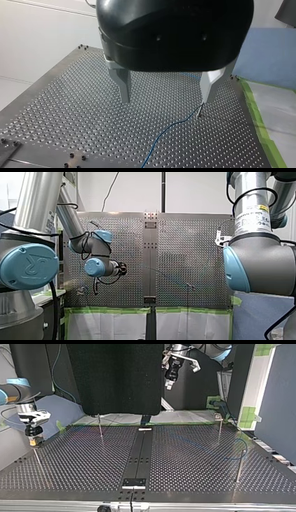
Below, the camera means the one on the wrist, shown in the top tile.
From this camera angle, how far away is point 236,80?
3.404ft

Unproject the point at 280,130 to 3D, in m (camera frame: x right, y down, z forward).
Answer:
(0.461, 0.141, 0.756)

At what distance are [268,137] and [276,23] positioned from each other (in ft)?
3.786

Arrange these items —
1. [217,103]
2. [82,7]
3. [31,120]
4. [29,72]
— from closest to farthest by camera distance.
[31,120] → [217,103] → [82,7] → [29,72]

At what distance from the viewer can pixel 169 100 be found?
797 millimetres

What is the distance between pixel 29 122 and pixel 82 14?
42.87 inches

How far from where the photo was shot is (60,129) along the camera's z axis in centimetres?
59.0

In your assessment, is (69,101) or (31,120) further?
(69,101)

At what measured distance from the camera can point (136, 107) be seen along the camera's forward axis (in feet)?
2.389

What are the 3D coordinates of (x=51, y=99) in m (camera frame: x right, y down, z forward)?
(-0.323, 0.027, 0.693)

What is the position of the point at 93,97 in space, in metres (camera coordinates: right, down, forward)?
(-0.196, 0.024, 0.735)

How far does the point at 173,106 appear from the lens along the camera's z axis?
772 millimetres

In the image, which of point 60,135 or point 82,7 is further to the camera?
point 82,7

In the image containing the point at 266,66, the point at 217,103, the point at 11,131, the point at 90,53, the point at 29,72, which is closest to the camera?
the point at 11,131

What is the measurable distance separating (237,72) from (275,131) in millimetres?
545

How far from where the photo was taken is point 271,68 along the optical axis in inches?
47.88

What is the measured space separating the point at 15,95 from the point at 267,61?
1846 mm

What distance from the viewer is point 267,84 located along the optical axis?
3.502 feet

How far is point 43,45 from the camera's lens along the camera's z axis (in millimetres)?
1639

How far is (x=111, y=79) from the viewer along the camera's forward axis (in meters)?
0.856

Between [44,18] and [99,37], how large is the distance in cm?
41.0

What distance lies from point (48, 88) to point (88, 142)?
0.294 metres
